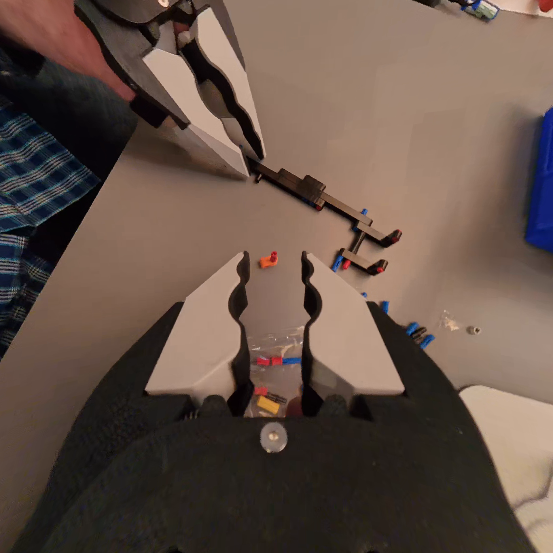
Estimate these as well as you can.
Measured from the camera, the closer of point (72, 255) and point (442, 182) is point (72, 255).
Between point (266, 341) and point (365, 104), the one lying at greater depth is point (365, 104).
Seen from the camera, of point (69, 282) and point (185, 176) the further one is point (185, 176).
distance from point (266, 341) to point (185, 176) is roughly 17.0 cm
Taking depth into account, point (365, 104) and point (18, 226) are 34.8 cm apart.
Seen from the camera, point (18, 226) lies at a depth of 17.9 cm.
